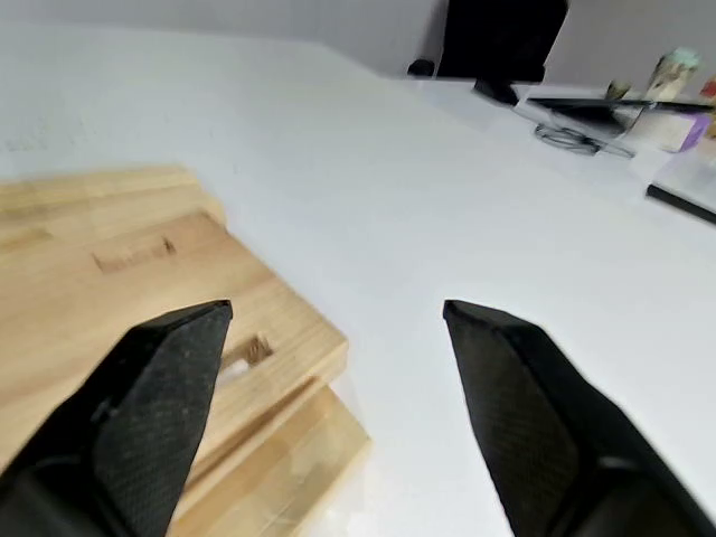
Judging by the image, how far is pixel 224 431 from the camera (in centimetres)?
12.1

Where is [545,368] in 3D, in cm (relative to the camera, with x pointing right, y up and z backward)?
(3.5, -1.4, -6.1)

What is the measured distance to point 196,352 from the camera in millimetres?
79

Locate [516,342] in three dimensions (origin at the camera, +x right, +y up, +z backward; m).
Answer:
(0.032, -0.011, -0.067)

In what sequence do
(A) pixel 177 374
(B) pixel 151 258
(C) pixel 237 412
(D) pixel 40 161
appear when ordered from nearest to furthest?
(A) pixel 177 374
(C) pixel 237 412
(B) pixel 151 258
(D) pixel 40 161

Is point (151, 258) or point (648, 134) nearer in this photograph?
point (151, 258)

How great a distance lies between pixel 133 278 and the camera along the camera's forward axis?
16.5 centimetres

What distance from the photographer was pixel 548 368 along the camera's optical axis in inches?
2.41

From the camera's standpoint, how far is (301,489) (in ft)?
0.430

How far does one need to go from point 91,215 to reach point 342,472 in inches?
7.76

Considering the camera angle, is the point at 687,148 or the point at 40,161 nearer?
the point at 40,161

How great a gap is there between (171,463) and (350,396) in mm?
103

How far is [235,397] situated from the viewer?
0.130 m

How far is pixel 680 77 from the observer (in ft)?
2.032

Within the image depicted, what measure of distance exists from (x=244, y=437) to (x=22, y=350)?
0.091 meters

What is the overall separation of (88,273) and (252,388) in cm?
10.3

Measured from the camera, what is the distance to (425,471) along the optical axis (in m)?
0.146

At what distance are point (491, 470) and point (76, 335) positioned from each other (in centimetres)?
15.6

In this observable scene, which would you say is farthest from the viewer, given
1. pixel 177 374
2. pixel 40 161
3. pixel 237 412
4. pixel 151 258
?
pixel 40 161

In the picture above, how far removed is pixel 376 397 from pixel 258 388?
0.059 m

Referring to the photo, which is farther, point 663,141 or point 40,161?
point 663,141

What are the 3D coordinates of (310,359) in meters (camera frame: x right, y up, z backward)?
(-0.018, -0.031, -0.147)

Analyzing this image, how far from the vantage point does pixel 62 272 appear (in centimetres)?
16.1
